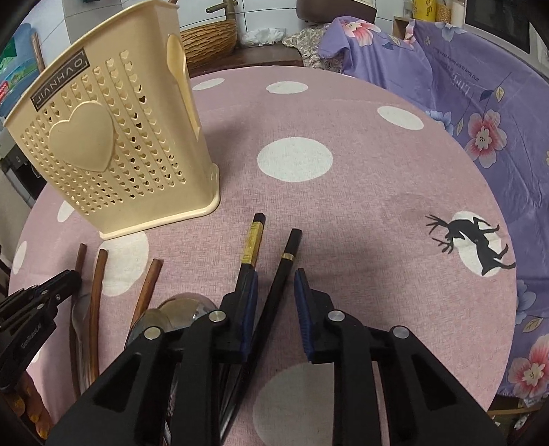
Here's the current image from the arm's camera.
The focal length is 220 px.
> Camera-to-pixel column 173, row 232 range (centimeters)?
16cm.
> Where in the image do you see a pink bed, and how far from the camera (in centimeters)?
I can't spot any pink bed.
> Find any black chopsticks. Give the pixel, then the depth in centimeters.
column 252, row 247, 14cm
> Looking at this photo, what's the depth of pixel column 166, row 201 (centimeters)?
15cm.
